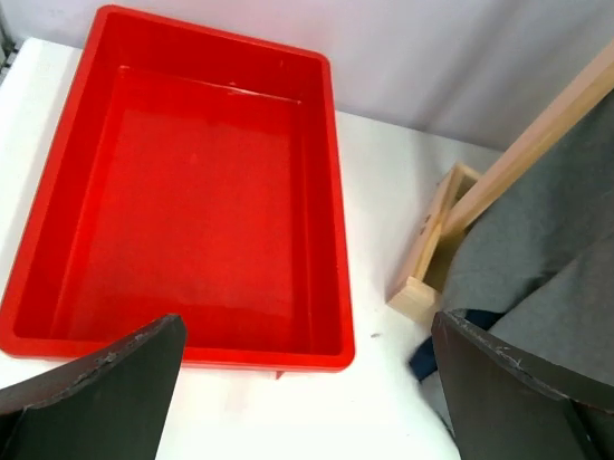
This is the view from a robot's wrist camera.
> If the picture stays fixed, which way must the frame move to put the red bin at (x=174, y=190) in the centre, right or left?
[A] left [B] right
A
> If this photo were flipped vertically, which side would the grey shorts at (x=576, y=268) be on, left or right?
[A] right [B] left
A
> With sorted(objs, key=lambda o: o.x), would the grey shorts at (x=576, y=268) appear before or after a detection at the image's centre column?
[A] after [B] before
A
